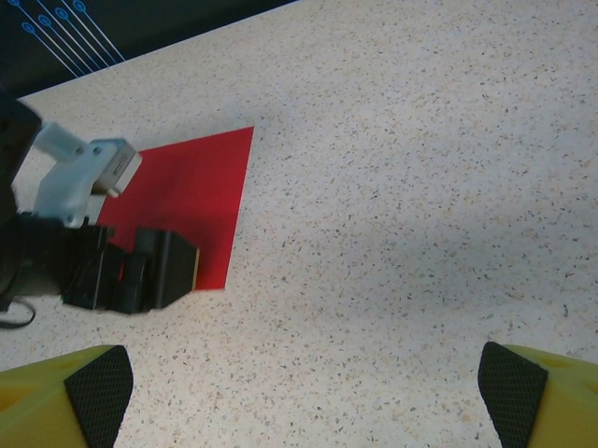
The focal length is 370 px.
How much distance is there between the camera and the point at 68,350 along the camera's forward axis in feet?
1.119

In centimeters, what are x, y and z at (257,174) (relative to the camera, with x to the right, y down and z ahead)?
(-4.3, -5.4, 36.8)

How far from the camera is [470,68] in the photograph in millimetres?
339

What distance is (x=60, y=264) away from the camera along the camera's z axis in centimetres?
24.2

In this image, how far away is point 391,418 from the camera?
22.5cm

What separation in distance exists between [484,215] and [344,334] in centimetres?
13.5

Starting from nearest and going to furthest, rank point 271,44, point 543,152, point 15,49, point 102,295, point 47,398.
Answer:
point 47,398
point 102,295
point 543,152
point 271,44
point 15,49

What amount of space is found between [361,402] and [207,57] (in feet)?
1.581

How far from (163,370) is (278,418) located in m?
0.110

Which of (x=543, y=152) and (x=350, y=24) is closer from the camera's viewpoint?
(x=543, y=152)

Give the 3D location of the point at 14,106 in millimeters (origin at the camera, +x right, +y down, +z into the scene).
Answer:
(-154, -65, 195)

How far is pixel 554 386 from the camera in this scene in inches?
2.66

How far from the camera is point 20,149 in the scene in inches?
7.28

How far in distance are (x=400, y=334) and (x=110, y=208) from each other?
35.0 cm

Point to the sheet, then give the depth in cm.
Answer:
(196, 177), 39.7 cm

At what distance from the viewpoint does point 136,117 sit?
501 mm

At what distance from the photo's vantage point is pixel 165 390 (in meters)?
0.287

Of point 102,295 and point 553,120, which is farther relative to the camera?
point 553,120
